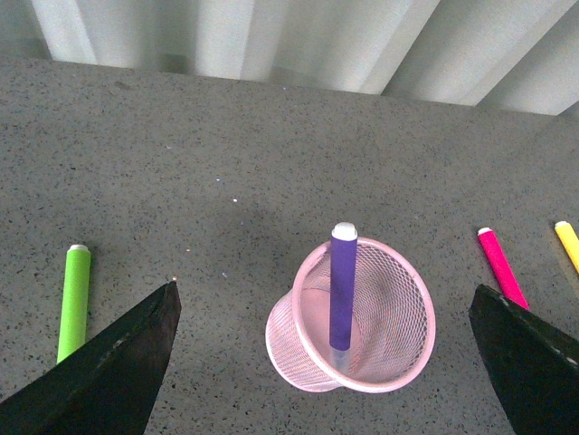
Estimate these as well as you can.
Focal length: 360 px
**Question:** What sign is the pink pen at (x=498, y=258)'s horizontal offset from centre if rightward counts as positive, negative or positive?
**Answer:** positive

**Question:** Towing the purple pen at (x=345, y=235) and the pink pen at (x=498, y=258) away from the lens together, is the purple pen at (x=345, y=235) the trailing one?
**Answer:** yes

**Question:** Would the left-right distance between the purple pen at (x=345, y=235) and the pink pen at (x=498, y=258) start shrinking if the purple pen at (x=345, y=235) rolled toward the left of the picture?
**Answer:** no

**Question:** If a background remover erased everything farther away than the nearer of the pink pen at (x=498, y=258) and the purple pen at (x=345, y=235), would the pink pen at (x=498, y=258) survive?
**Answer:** no

